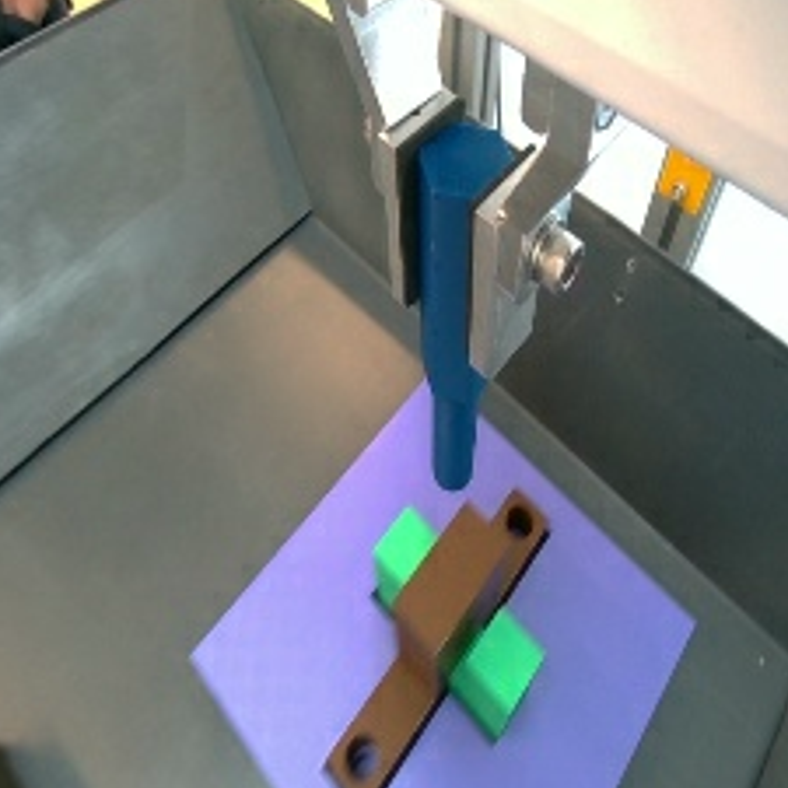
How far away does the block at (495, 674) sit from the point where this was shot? 11.2 in
